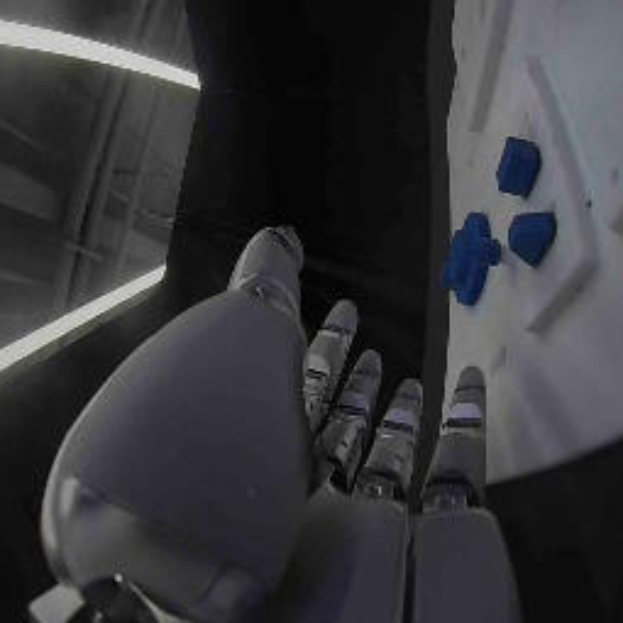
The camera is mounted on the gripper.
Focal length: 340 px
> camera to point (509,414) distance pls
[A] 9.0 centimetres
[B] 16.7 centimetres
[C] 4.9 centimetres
B
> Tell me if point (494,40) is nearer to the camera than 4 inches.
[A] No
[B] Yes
A
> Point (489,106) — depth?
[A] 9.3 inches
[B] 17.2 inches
A
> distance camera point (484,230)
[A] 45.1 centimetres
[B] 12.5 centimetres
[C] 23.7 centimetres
C
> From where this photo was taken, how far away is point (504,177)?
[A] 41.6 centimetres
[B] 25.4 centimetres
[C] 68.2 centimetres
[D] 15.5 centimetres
D
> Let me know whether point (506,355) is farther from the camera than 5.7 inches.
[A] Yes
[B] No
A
